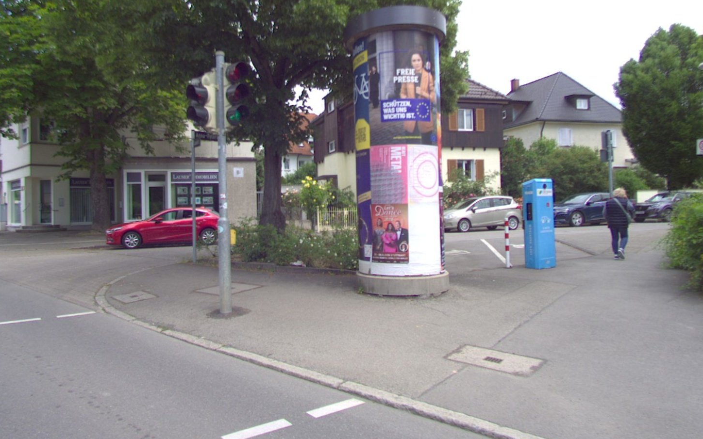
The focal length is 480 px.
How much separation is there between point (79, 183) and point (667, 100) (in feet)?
111

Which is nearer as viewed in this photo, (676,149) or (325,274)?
(325,274)

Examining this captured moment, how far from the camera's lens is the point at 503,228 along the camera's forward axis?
33.0 feet

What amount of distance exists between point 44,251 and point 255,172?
9709 mm

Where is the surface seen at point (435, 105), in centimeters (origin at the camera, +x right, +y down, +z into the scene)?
(125, -167, 734)

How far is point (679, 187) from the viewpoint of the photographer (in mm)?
32524

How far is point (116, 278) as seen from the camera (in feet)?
34.7

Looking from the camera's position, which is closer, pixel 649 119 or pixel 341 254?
pixel 341 254

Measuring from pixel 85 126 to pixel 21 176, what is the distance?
6.92m

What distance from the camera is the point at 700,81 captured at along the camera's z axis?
29543 millimetres

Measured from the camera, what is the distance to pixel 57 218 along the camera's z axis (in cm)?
2365

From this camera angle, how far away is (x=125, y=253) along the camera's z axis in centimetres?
1649

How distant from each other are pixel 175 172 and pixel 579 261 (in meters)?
17.2

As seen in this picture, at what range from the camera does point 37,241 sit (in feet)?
69.5

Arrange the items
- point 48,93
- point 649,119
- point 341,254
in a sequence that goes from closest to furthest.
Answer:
point 341,254 < point 48,93 < point 649,119

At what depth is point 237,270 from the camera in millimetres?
10103

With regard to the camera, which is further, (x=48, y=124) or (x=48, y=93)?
(x=48, y=124)

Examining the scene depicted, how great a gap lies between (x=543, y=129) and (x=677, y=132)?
9.38 meters

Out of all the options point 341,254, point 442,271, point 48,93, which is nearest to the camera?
point 442,271

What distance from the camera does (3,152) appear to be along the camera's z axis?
85.3 ft

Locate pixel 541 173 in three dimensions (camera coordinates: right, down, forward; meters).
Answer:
(10.88, -2.59, 28.87)

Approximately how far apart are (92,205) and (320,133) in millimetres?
20372

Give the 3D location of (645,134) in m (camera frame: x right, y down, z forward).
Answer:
(18.01, -5.14, 31.24)
